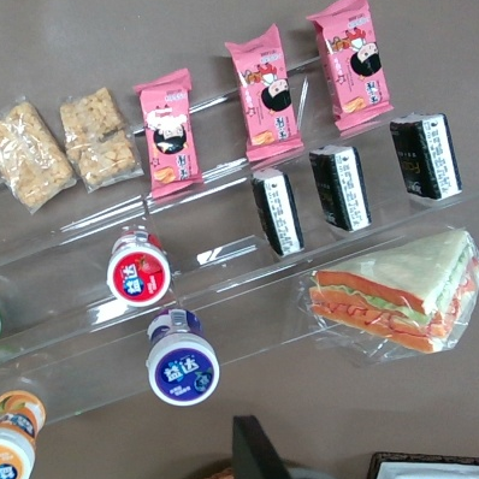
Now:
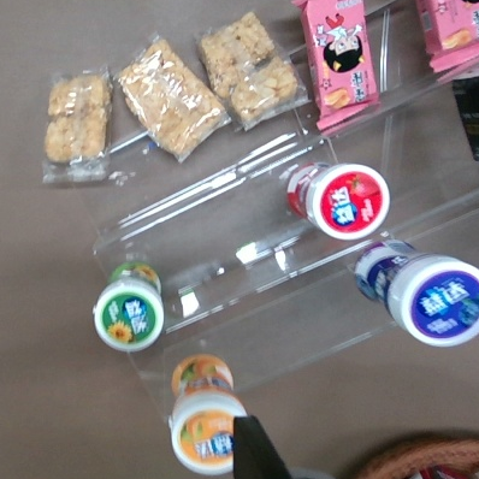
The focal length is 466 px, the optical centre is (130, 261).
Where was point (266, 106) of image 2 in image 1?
[105, 174]
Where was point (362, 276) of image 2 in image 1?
[149, 336]
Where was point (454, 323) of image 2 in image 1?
[189, 389]
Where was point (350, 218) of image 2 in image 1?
[138, 290]
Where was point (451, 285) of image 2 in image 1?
[188, 361]
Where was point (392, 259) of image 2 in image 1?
[164, 329]
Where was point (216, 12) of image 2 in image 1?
[78, 82]
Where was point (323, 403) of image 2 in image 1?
[159, 430]
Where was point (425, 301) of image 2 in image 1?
[167, 371]
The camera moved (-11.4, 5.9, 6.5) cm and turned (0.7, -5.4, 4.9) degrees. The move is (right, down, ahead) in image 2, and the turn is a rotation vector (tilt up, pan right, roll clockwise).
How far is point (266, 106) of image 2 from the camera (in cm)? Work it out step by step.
In image 1: (105, 174)
Lens distortion: small
Without the rotation = (105, 174) rotated by (-0.7, 5.4, -4.9) degrees = (142, 181)
Disparity in x = 142 - 266 = -124 px
Pixels from centre = 142 - 130 = 12 px
Depth = (focal length × move right - pixels from centre × move ahead) / disparity = (466 × (-11.4) - 12 × 6.5) / (-124) = (-5312.4 - 78) / (-124) = -5390.4 / (-124) = 43.5 cm
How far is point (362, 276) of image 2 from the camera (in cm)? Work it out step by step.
In image 1: (149, 336)
Lens distortion: small
Without the rotation = (149, 336) rotated by (-0.7, 5.4, -4.9) degrees = (200, 339)
Disparity in x = 200 - 362 = -162 px
Pixels from centre = 200 - 130 = 70 px
Depth = (focal length × move right - pixels from centre × move ahead) / disparity = (466 × (-11.4) - 70 × 6.5) / (-162) = (-5312.4 - 455) / (-162) = -5767.4 / (-162) = 35.6 cm
